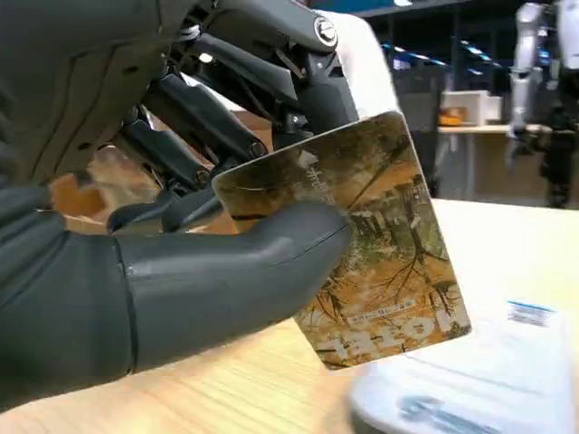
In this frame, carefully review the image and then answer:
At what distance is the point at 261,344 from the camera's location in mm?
256

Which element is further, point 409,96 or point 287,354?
point 409,96

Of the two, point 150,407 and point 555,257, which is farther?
point 555,257

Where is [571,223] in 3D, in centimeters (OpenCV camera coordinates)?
(34.3, 0.8, 45.5)

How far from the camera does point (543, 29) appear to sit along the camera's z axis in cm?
177.0

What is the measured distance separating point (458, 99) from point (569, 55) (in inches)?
41.86

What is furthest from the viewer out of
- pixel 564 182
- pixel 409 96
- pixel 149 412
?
pixel 564 182

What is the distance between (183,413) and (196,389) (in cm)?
1.8

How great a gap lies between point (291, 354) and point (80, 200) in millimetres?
256

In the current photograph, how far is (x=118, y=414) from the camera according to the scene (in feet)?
0.656

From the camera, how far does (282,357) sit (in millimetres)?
237

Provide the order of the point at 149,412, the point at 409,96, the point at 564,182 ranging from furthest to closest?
the point at 564,182
the point at 409,96
the point at 149,412

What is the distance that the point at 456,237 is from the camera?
42.7cm

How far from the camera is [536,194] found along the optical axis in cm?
236.5

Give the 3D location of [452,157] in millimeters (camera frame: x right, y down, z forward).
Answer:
(1140, -413, 2674)

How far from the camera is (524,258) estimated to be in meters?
0.359

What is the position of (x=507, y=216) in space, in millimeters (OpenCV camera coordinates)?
(284, -1, 495)

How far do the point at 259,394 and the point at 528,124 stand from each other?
2.148 metres

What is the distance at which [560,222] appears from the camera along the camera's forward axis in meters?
0.457

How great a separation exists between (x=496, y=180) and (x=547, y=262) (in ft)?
8.070

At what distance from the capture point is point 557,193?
1.876 metres

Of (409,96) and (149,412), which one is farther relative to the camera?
(409,96)

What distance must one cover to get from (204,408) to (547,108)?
216.9cm
